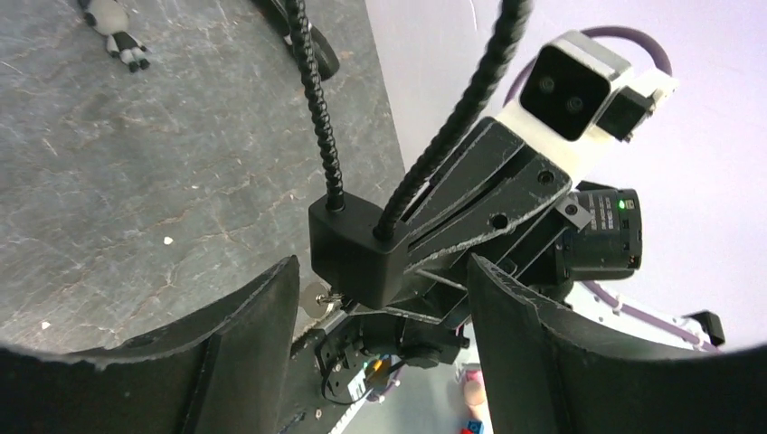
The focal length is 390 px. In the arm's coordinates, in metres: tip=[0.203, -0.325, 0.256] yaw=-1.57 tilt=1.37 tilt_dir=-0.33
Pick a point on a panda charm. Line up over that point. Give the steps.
Panda charm: at (126, 49)
Spot straight below the gripper: (86, 300)
Gap right in the picture ≈ -0.019 m (measured in the arm's xy plane; from this camera angle, the point appears right of the landing spot)
Gap up in the picture ≈ 0.189 m
Picture right, in the arm's axes = (cos(yaw), sin(yaw)) = (cos(-1.57), sin(-1.57)) = (0.001, -1.000)
Picture up, in the arm's axes = (-sin(yaw), cos(yaw)) = (1.000, 0.001)
Move = gap right · picture right + gap up · picture up = -0.019 · (0.001, -1.000) + 0.189 · (1.000, 0.001) = (0.189, 0.019) m
Goal = tip + move = (0.203, -0.325) + (0.189, 0.019) = (0.392, -0.306) m
Distance to move = √(0.189² + 0.019²) = 0.190 m
Lined up to begin with (within 0.02 m)? 0.190 ≥ 0.02, so no
